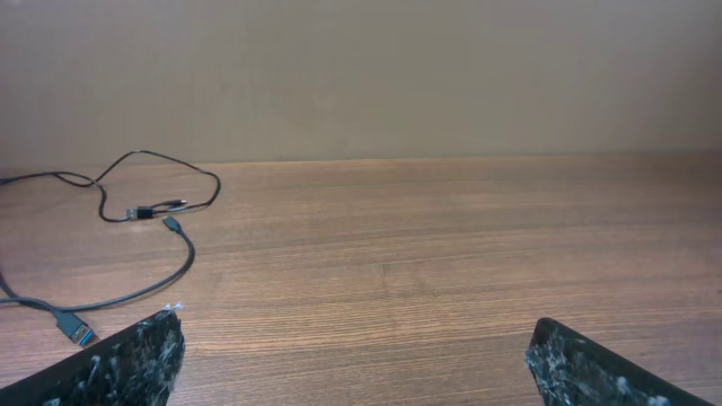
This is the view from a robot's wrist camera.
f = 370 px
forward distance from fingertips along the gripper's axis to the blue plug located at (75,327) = 15.4cm
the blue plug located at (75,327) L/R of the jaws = left
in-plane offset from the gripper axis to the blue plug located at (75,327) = left by 23.8cm / down by 15.3cm
